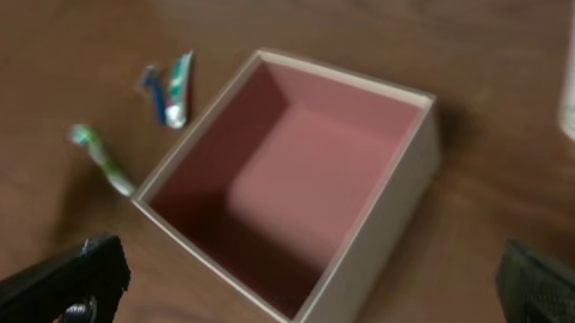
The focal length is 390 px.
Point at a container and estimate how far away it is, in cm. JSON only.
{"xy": [281, 193], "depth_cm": 40.0}
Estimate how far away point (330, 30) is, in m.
0.522
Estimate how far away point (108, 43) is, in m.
0.715
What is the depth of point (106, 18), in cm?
77.6
